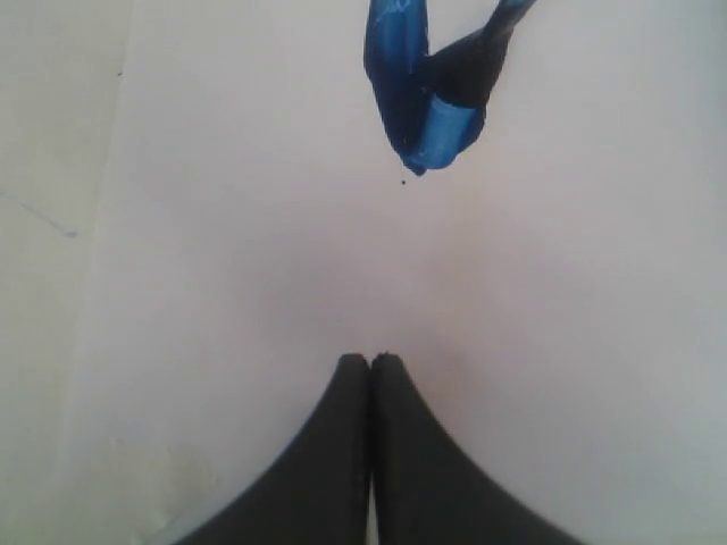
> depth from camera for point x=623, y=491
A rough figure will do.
That's 0.13 m.
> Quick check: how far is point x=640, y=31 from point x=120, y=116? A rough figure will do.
It's about 0.17 m.
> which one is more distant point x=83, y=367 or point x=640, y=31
Point x=640, y=31, by depth.
